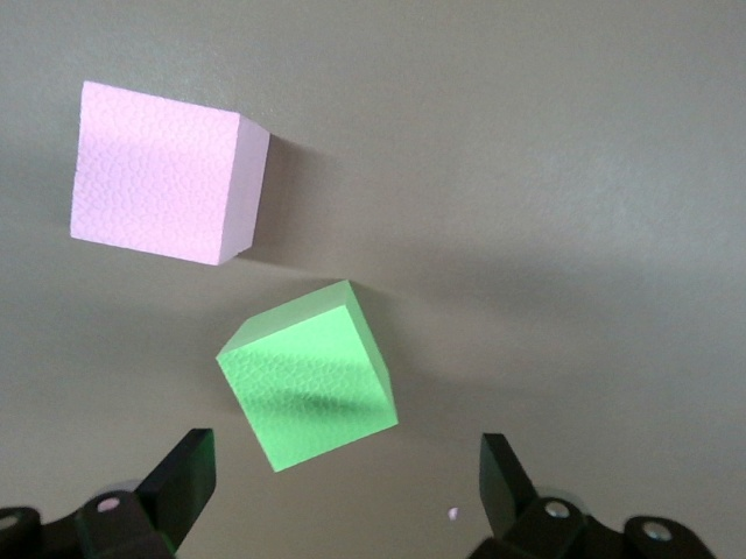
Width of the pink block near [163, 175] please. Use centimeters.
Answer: Approximately 7.8 cm.
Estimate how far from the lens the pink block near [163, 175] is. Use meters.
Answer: Approximately 0.173 m.
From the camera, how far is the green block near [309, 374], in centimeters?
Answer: Approximately 19.4 cm.
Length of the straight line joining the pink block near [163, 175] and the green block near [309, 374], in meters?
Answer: Approximately 0.099 m.
